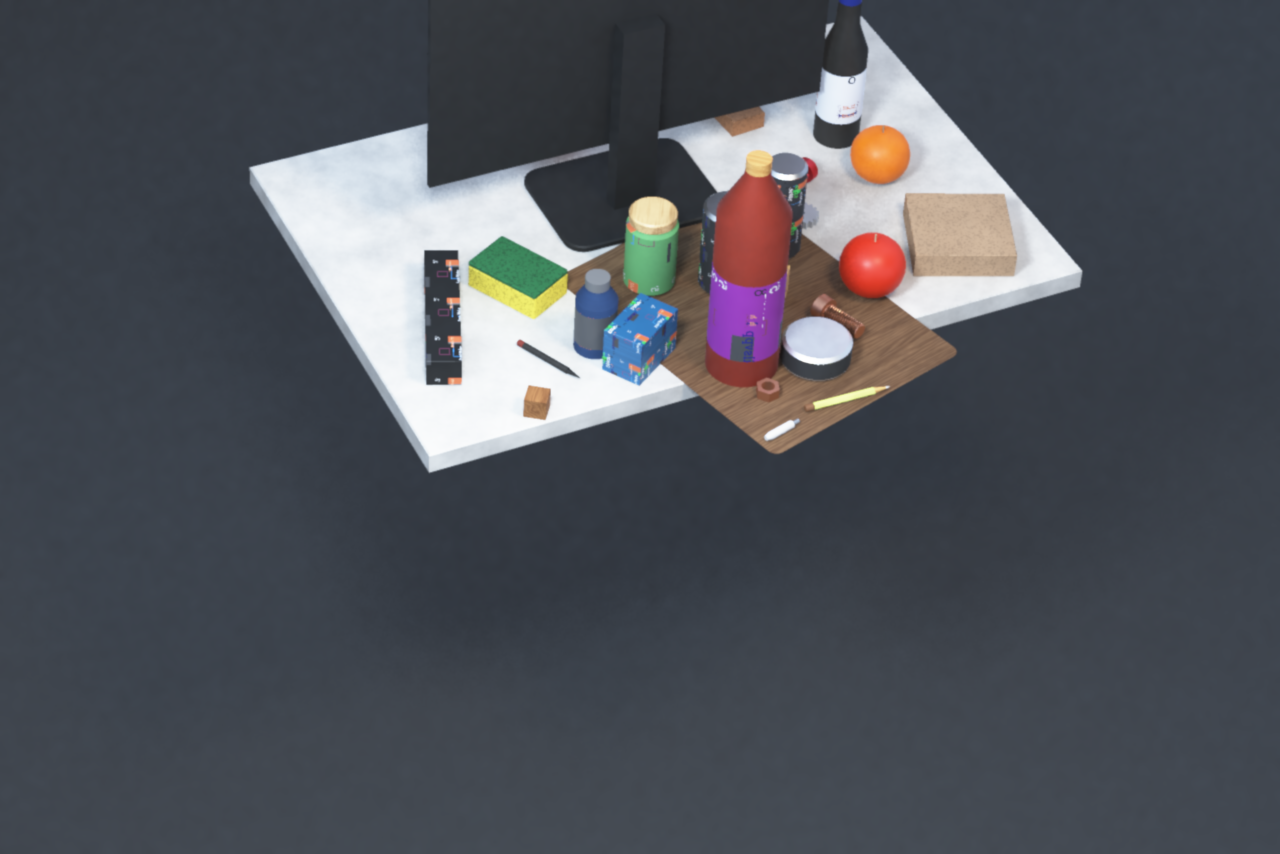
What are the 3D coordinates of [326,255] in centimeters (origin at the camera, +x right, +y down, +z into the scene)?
(-38.7, -21.1, 429.1)

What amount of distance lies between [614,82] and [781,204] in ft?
1.190

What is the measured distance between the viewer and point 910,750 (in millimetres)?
4659

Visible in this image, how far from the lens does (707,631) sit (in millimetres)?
4807

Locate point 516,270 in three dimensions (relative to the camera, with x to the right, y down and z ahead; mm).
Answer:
(-150, -190, 4226)

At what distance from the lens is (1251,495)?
16.609 feet

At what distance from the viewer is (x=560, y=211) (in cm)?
436.0

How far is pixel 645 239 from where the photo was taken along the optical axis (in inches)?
165.18

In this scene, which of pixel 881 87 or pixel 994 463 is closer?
pixel 881 87

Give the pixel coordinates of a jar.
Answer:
(651,246)

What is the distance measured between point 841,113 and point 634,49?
0.369 meters

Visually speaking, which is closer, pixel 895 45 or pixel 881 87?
pixel 881 87

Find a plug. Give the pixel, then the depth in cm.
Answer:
(781, 429), 407.9 cm

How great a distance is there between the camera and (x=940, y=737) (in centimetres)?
467.9

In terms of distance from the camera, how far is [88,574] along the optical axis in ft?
15.856

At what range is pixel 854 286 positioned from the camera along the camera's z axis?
13.930 ft

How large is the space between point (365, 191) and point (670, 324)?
48.5cm

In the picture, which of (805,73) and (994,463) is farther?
(994,463)

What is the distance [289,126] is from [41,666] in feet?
4.059
